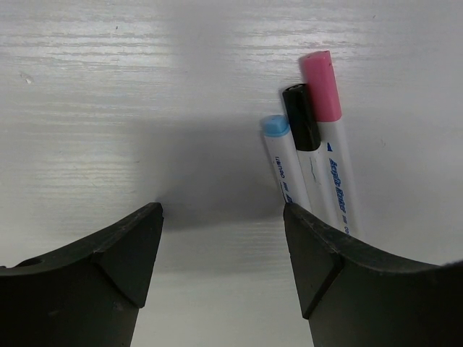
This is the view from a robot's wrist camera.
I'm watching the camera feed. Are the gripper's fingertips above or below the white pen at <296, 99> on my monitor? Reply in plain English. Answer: The gripper's fingertips appear below the white pen at <296, 99> in the frame.
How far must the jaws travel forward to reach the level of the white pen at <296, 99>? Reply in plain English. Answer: To be level with the white pen at <296, 99>, the gripper must still advance 26 mm.
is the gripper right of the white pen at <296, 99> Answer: nope
